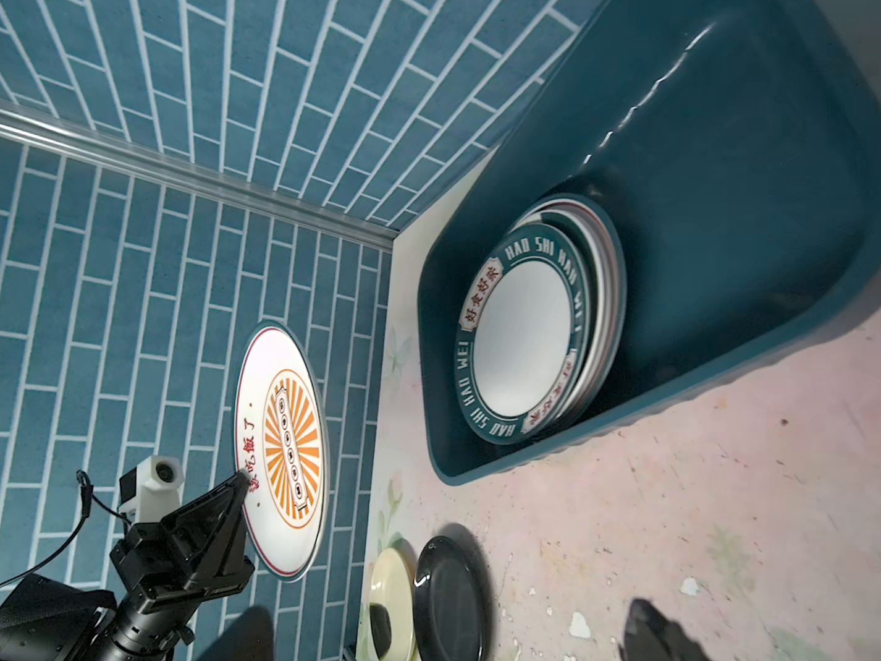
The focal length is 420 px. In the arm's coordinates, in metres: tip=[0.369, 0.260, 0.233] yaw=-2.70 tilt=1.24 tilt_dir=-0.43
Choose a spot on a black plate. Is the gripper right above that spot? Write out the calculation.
Black plate: at (453, 626)
Going straight down, the gripper lands at: (850, 582)
Error right in the image ~ -0.352 m
Error up in the image ~ -0.062 m
Image right, in the arm's axes = (cos(yaw), sin(yaw)) = (cos(-2.70), sin(-2.70)) = (-0.904, -0.427)
Image up, in the arm's axes = (-sin(yaw), cos(yaw)) = (0.427, -0.904)
Move = error right * image right + error up * image up = -0.352 * (-0.904, -0.427) + (-0.062) * (0.427, -0.904) = (0.292, 0.206) m
Target = tip + move = (0.369, 0.260) + (0.292, 0.206) = (0.661, 0.466) m
Distance to move = sqrt(0.292**2 + 0.206**2) = 0.357 m
Lined up (within 0.02 m)? 0.357 >= 0.02, so no
